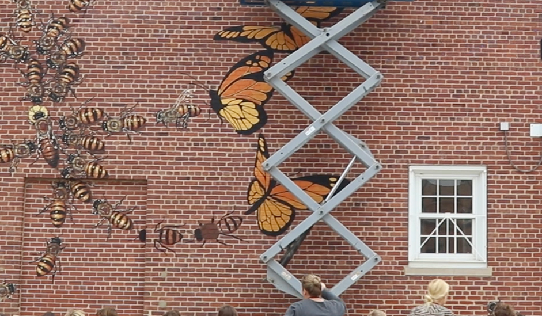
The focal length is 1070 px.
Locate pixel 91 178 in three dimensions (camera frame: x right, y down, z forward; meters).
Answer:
(-2.73, 0.30, 16.40)

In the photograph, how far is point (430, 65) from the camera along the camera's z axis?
640 inches

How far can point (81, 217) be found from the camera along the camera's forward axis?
1639cm

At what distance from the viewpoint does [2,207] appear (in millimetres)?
16426

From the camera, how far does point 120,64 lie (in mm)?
16432

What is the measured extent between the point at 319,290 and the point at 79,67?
7.56 m

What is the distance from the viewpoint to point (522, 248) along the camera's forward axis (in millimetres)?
16017

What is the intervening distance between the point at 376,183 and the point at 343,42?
7.24ft

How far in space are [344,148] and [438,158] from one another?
147 centimetres

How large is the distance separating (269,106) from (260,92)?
0.80 feet

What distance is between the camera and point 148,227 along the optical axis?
16.2 meters

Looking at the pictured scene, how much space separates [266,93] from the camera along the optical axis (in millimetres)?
16175

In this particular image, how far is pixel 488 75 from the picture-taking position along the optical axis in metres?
16.2

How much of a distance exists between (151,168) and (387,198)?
3610 millimetres

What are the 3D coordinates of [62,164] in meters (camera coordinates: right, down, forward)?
(-3.17, 0.09, 16.41)

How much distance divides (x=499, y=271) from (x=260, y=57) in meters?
4.85

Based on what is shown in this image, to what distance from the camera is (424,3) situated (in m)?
16.3

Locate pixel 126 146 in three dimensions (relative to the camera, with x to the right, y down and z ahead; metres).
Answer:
(-2.20, -0.18, 16.34)
